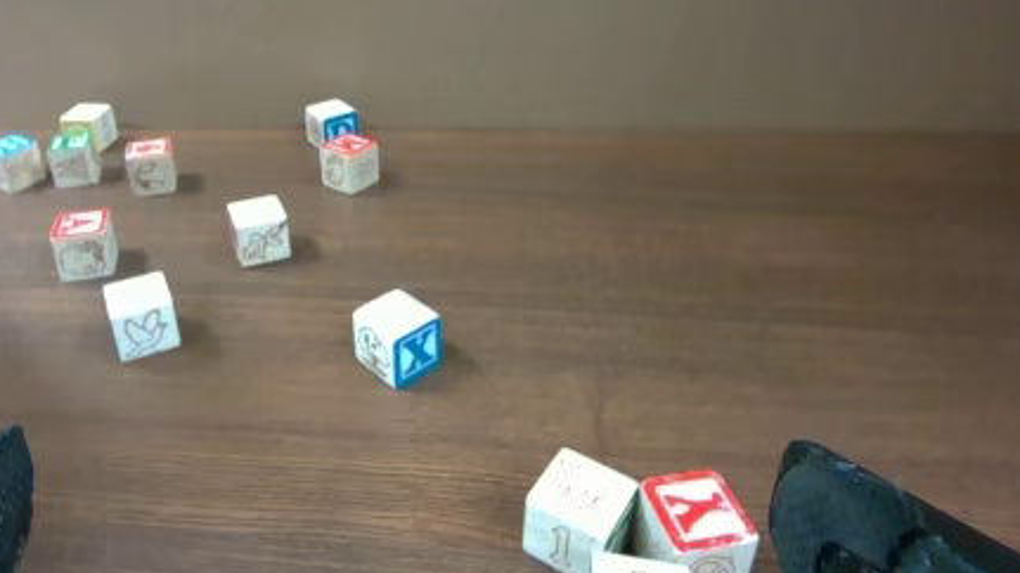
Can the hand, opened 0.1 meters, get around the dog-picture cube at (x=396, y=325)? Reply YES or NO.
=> YES
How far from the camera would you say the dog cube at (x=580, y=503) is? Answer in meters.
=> 0.262 meters
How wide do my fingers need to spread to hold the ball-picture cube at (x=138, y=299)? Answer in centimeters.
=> 2.9 centimeters
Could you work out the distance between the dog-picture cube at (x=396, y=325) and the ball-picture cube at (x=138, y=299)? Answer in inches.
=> 5.1 inches
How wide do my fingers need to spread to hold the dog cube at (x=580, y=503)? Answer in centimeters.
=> 3.3 centimeters
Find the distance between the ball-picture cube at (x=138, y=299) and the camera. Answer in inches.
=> 14.7 inches
